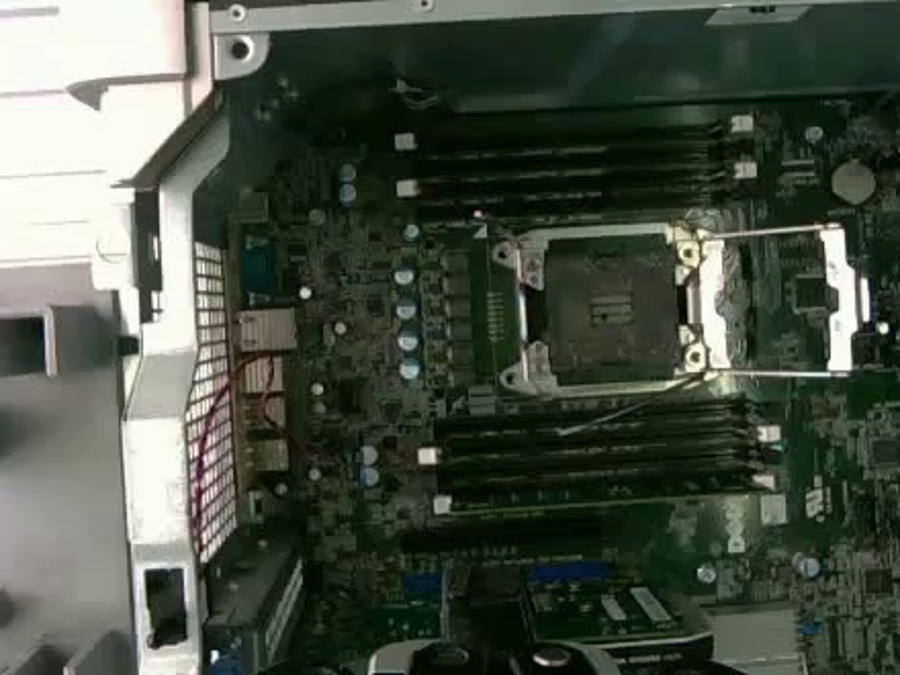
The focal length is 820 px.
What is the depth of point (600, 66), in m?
0.307
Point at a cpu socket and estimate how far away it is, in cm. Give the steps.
Location: (631, 305)
Edge pixels: (518, 316), (865, 293)
Size in the image = √((865 - 518)² + (316 - 293)²) = 348 px
Real size ≈ 13.9 cm
Depth = focal length · real size / size in the image = 820 · 13.9 / 348 = 32.8 cm
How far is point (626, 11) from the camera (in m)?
0.216
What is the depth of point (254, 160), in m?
0.281
